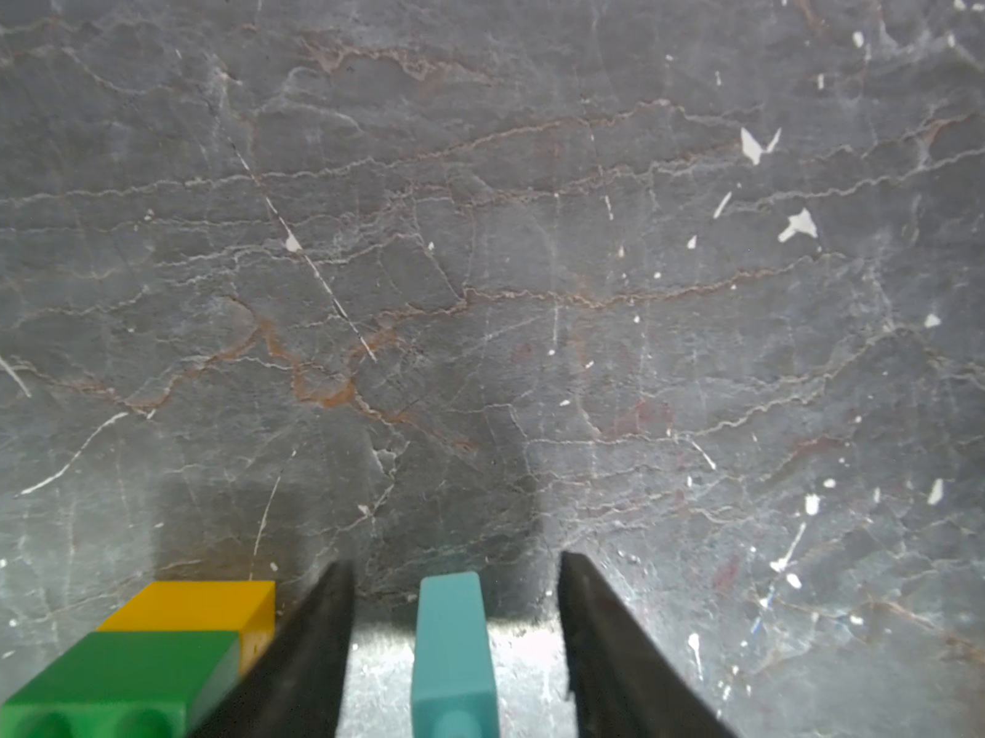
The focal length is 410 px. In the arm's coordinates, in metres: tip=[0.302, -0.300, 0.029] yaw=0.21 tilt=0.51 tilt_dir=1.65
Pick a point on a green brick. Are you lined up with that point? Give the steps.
Green brick: at (124, 684)
Spot straight below the gripper: (457, 586)
Error right in the picture: about -0.060 m
Error up in the picture: about -0.006 m
Picture right, in the arm's axes = (cos(yaw), sin(yaw)) = (cos(0.21), sin(0.21)) = (0.978, 0.208)
Picture up, in the arm's axes = (-sin(yaw), cos(yaw)) = (-0.208, 0.978)
Move = error right * picture right + error up * picture up = -0.060 * (0.978, 0.208) + (-0.006) * (-0.208, 0.978) = (-0.057, -0.018) m
Goal = tip + move = (0.302, -0.300) + (-0.057, -0.018) = (0.245, -0.318) m
Length of the move = sqrt((-0.057)^2 + (-0.018)^2) = 0.060 m
Lined up (within 0.02 m)? 0.060 >= 0.02, so no
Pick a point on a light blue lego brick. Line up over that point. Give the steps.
Light blue lego brick: at (452, 645)
Spot straight below the gripper: (457, 586)
Error right in the picture: about -0.002 m
Error up in the picture: about -0.005 m
Picture right, in the arm's axes = (cos(yaw), sin(yaw)) = (cos(0.21), sin(0.21)) = (0.978, 0.208)
Picture up, in the arm's axes = (-sin(yaw), cos(yaw)) = (-0.208, 0.978)
Move = error right * picture right + error up * picture up = -0.002 * (0.978, 0.208) + (-0.005) * (-0.208, 0.978) = (-0.001, -0.005) m
Goal = tip + move = (0.302, -0.300) + (-0.001, -0.005) = (0.301, -0.305) m
Length of the move = sqrt((-0.001)^2 + (-0.005)^2) = 0.005 m
Already lined up (within 0.02 m)? 0.005 < 0.02, so yes
